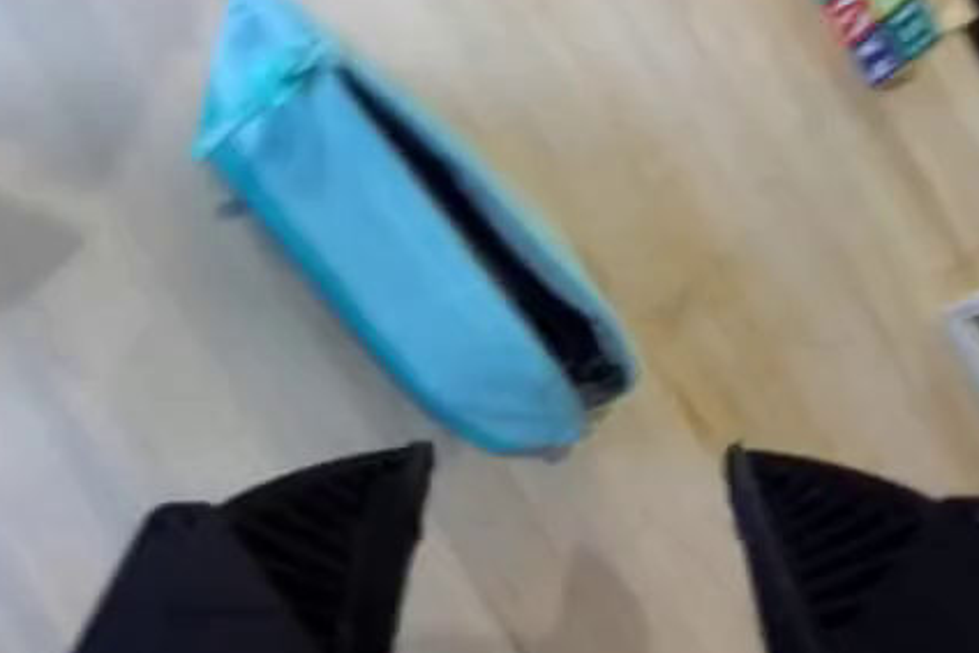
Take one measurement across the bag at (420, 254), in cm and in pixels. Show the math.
Real size ≈ 22.4 cm
Edges: (218, 52), (587, 421)
Apparent size = √((587 - 218)² + (421 - 52)²) = 522 px
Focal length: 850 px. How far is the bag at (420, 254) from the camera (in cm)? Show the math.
Depth = focal length · real size / apparent size = 850 · 22.4 / 522 = 36.5 cm
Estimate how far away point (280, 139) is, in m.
0.34
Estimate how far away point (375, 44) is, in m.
0.42
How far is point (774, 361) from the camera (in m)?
0.46
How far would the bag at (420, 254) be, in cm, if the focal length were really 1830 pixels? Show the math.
Depth = focal length · real size / apparent size = 1830 · 22.4 / 522 = 78.5 cm
